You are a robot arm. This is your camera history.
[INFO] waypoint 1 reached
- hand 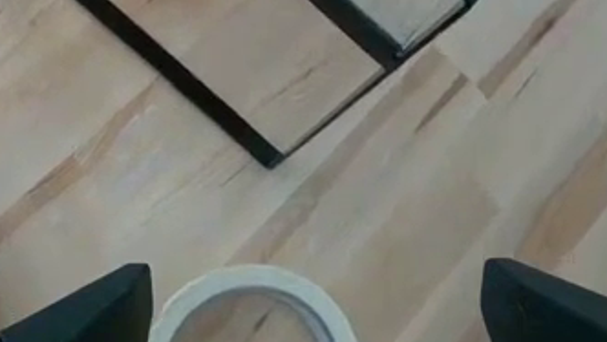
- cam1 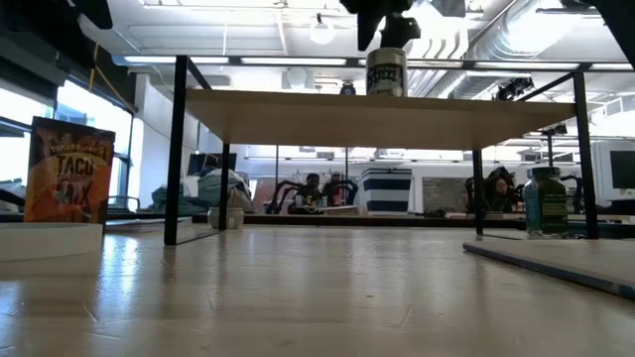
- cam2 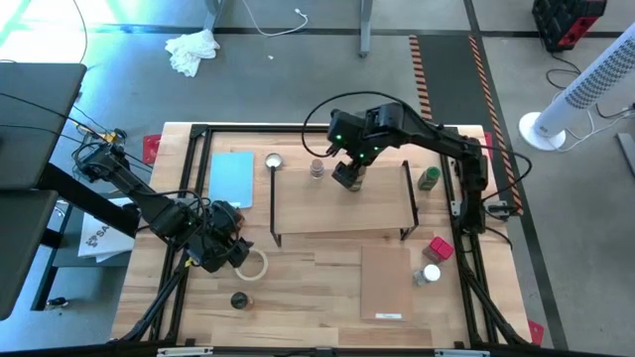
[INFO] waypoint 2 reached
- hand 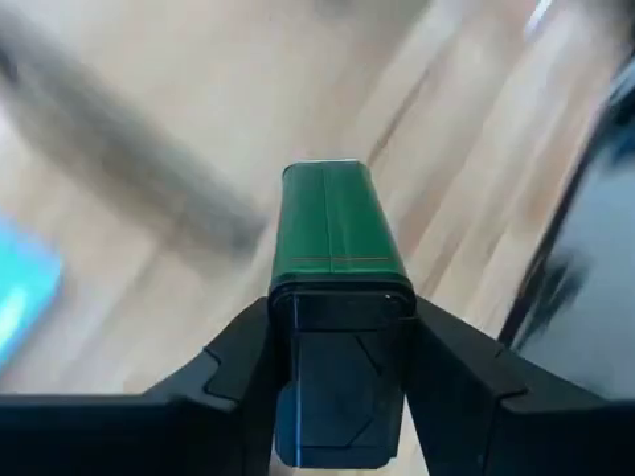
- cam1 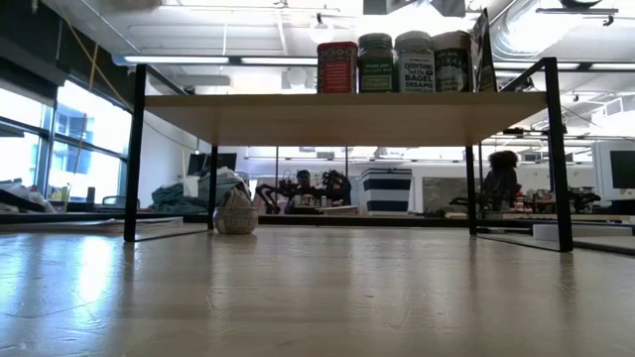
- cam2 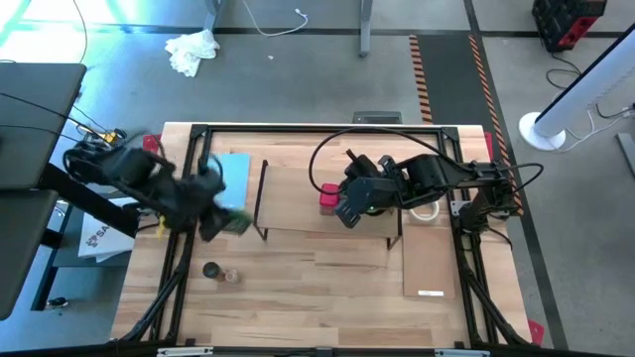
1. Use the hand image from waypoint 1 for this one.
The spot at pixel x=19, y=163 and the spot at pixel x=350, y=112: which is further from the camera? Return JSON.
{"estimate": "spot at pixel x=350, y=112"}
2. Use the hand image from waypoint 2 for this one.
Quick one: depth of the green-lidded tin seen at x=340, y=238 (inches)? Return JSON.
{"estimate_in": 4.1}
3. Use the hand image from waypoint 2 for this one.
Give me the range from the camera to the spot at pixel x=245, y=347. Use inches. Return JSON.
{"estimate_in": 3.0}
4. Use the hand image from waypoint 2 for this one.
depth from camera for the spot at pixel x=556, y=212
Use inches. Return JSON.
{"estimate_in": 21.2}
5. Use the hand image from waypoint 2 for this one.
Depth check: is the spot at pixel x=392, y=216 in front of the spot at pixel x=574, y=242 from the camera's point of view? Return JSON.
{"estimate": true}
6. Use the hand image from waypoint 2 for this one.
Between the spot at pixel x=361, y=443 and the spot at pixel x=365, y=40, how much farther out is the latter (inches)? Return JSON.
{"estimate_in": 14.7}
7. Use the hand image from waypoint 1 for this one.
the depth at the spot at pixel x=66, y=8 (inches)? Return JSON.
{"estimate_in": 11.0}
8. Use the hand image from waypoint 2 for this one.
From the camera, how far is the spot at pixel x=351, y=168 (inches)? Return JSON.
{"estimate_in": 5.9}
